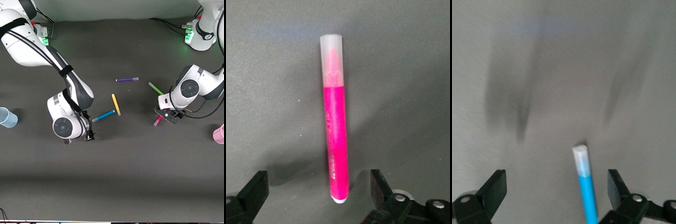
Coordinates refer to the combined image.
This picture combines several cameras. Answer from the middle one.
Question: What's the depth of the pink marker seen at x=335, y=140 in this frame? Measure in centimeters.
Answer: 13.7 cm

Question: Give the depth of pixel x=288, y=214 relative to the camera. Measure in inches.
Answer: 6.4 in

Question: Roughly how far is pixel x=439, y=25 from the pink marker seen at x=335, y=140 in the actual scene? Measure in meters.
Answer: 0.119 m

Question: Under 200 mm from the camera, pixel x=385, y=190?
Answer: yes

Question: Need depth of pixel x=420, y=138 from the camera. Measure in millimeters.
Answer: 160 mm

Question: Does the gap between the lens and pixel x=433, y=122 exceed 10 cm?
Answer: yes

